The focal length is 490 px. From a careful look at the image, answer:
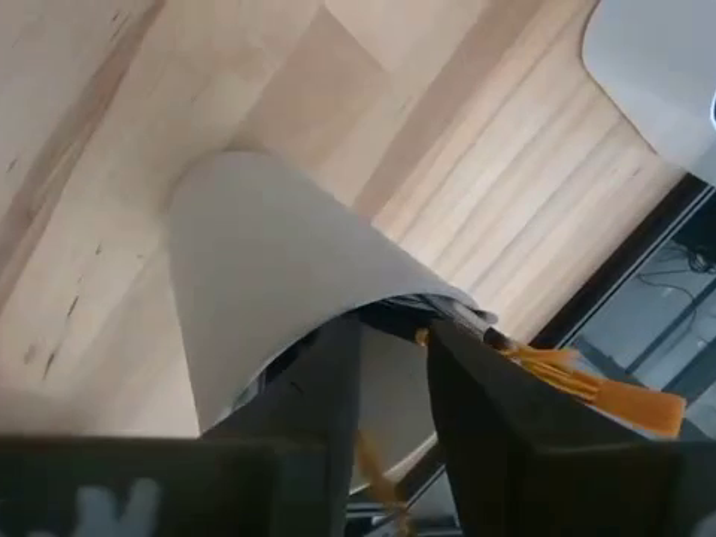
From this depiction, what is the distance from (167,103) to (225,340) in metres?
0.107

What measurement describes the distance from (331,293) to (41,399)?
0.190 m

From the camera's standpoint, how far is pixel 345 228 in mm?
145

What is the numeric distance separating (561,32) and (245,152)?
17.9 cm

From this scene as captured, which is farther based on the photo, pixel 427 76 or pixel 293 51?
pixel 427 76

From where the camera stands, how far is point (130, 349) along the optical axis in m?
0.233

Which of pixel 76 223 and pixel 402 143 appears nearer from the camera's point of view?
pixel 76 223

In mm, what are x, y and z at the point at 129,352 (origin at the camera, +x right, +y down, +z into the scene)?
(-112, 41, 234)

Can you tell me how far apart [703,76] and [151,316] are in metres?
0.269

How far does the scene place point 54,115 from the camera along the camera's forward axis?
0.165 meters

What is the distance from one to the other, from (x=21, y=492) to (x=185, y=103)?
0.174 metres

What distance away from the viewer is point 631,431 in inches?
2.42

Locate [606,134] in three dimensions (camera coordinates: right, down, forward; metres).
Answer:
(0.164, -0.088, 0.320)

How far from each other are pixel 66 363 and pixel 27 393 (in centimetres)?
2.2

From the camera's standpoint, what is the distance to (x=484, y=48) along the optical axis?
234 mm

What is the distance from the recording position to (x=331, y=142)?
224 mm

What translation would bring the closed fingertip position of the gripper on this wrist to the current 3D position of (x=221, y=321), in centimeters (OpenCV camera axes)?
(-4.5, -0.5, 1.7)

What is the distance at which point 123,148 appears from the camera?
18.1 cm

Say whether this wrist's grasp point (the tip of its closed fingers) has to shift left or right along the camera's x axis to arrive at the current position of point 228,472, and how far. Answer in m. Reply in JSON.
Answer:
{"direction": "left", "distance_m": 0.019}

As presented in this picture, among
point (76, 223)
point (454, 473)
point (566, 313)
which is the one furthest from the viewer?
point (566, 313)

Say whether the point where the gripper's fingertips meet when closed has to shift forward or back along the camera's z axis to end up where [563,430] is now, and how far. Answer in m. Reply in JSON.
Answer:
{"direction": "back", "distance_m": 0.048}

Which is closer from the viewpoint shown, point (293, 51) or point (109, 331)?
point (293, 51)

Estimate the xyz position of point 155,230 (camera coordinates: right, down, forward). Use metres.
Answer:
(-0.087, -0.016, 0.206)

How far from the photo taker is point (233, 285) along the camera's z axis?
0.132 meters

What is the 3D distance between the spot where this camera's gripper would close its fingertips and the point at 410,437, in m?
0.063

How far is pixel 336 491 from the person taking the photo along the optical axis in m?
0.069

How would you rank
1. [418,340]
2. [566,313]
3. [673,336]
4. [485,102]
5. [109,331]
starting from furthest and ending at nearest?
1. [673,336]
2. [566,313]
3. [485,102]
4. [109,331]
5. [418,340]
